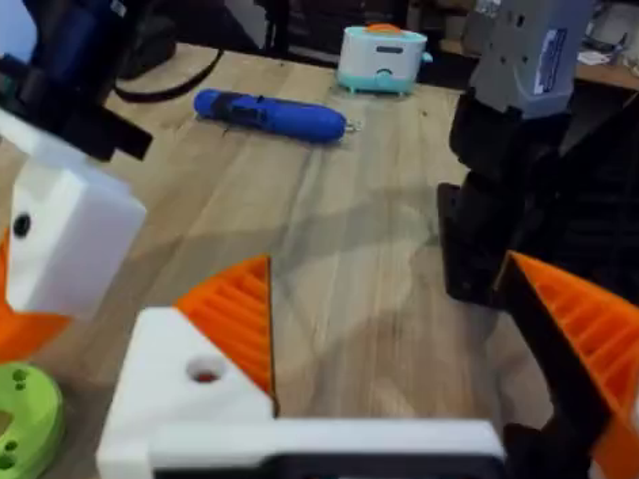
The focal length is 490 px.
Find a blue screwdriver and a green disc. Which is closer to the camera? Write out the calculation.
Blue screwdriver: at (310, 122), depth: about 63.5 cm
Green disc: at (11, 388), depth: about 29.5 cm
Depths: 29.5 < 63.5
Closer to the camera: green disc
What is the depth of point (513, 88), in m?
0.38
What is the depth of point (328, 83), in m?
0.86
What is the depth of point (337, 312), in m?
0.40
